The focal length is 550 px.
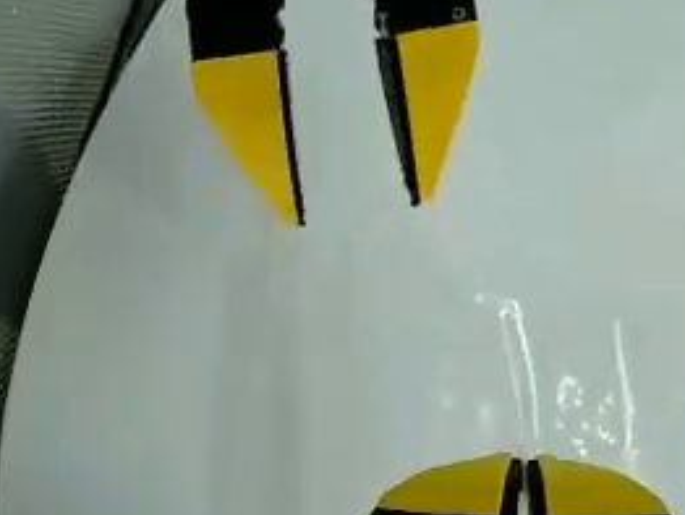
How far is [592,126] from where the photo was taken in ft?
1.15

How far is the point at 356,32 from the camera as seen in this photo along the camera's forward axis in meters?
0.31

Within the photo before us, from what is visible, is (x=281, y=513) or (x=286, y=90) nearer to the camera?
(x=286, y=90)

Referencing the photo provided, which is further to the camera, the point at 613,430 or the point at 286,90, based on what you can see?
the point at 613,430

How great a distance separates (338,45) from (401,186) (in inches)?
3.82

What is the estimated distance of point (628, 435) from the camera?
0.778ft

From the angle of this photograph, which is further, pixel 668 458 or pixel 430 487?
pixel 668 458

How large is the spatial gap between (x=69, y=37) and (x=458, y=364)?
23.6 cm

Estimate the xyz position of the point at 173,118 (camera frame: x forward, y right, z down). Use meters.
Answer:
(0.238, -0.080, -0.059)

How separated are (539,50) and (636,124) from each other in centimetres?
9.9

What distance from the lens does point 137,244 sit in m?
0.21

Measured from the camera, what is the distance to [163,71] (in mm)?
248

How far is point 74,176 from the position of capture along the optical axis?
21.0 centimetres

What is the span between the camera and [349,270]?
0.23 m

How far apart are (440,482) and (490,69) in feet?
0.98

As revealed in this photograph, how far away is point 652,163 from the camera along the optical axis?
14.12 inches

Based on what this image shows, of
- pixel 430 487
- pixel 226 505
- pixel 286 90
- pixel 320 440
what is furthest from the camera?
pixel 320 440

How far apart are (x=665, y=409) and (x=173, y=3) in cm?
34.4

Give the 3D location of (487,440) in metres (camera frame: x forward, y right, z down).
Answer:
(0.216, 0.056, 0.078)

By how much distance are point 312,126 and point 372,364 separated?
118 millimetres

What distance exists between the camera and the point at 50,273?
190 millimetres

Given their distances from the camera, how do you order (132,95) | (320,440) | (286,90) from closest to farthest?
(286,90), (320,440), (132,95)

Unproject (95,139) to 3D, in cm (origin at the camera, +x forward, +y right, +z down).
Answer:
(22.0, -11.1, -4.5)
